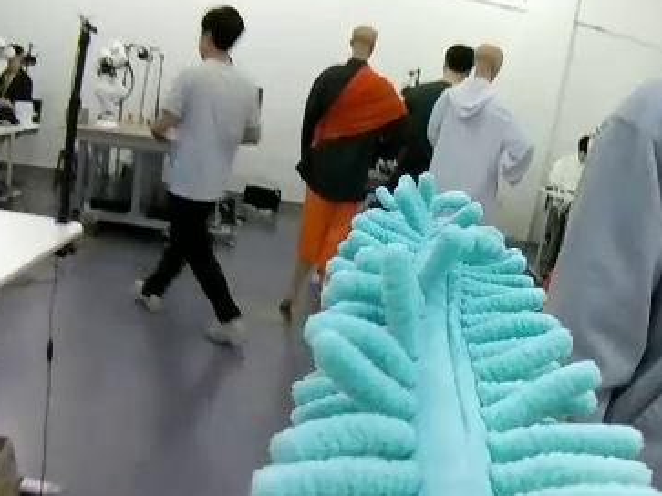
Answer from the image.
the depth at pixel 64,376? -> 289.1 cm
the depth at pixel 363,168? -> 374.8 cm
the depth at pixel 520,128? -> 325.3 cm
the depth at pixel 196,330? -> 368.6 cm
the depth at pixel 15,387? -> 271.7 cm
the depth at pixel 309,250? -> 400.6 cm
